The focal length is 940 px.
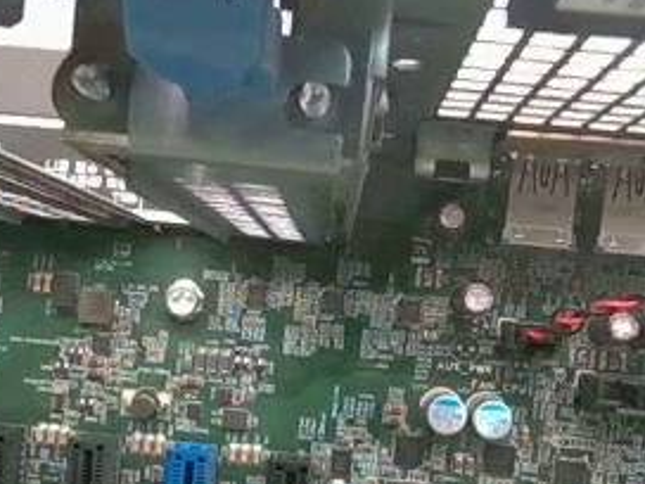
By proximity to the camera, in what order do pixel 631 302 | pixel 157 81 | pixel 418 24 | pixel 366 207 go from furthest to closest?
pixel 366 207
pixel 631 302
pixel 418 24
pixel 157 81

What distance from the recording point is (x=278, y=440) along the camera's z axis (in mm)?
192

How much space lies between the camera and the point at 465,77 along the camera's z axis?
0.132m

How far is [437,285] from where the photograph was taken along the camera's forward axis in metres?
0.194

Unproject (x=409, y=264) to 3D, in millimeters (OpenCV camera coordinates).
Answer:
(18, 5, 194)

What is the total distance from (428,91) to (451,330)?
0.227ft

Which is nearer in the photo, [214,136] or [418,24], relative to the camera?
[214,136]

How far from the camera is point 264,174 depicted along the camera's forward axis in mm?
93

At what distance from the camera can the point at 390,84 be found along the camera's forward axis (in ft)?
0.446

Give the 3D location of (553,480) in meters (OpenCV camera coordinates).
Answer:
(0.048, 0.049, 0.190)

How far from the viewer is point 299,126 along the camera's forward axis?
0.087 metres

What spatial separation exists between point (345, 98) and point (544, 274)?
0.115 metres

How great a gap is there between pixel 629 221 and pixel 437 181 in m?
0.037

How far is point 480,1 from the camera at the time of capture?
98 mm

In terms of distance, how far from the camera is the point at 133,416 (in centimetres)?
19.2

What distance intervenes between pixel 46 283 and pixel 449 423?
88 millimetres

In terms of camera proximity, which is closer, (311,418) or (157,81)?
(157,81)

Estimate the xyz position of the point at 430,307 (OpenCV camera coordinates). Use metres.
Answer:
(0.022, 0.014, 0.194)

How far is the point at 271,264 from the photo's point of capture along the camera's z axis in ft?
0.641

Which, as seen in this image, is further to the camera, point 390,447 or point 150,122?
point 390,447

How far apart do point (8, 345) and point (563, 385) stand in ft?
0.382

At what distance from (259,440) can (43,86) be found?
4.63 inches

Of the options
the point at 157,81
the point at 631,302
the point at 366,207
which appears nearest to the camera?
the point at 157,81
